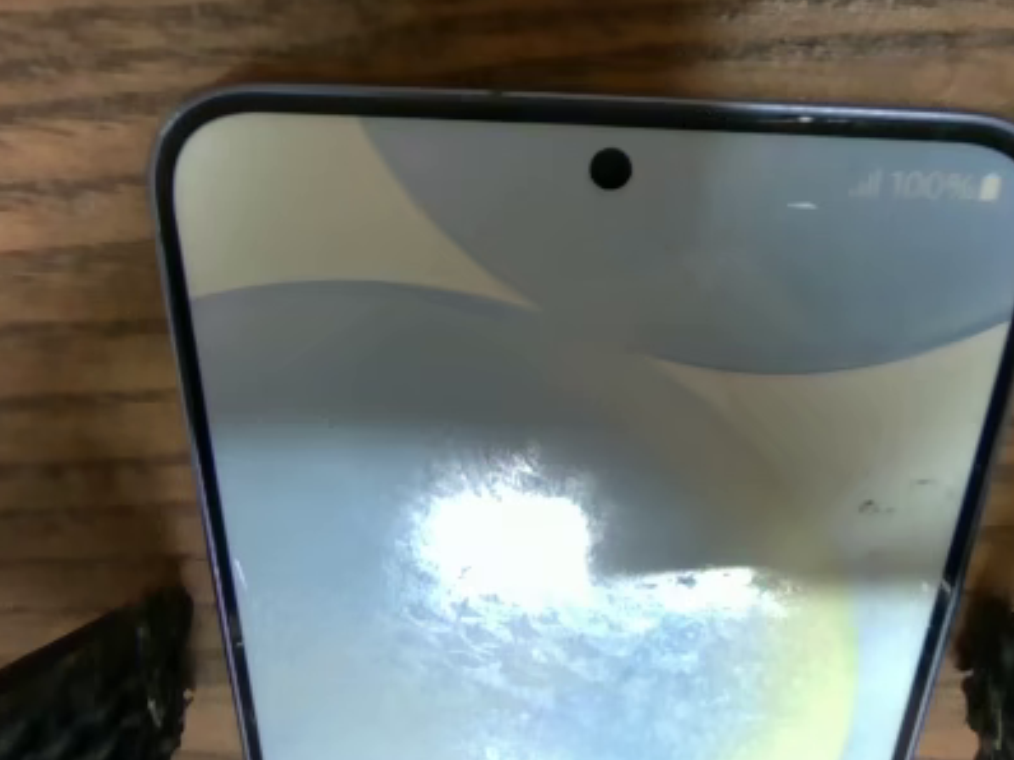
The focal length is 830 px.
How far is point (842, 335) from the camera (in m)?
0.07
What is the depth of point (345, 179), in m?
0.07
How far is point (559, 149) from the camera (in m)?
0.07
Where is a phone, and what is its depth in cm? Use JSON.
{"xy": [602, 337], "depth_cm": 7.4}
